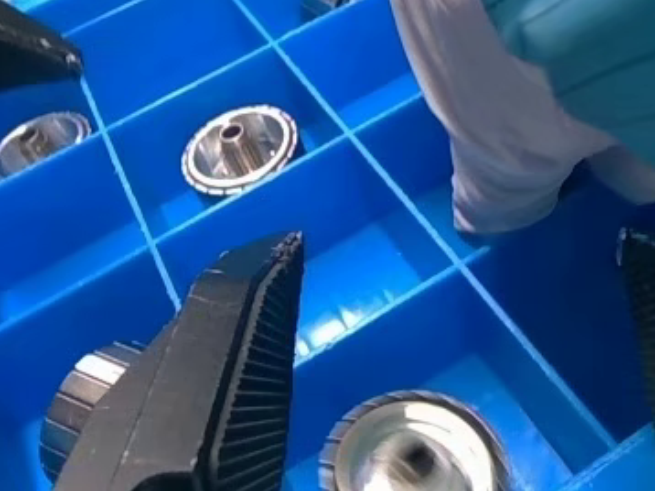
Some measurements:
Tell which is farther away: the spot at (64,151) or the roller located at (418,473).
the spot at (64,151)
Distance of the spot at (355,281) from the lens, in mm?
203 mm
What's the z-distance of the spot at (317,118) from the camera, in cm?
21 cm
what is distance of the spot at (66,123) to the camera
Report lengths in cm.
23 cm
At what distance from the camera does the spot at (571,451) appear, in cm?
15 cm
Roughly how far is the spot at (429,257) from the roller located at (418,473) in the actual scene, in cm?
5 cm
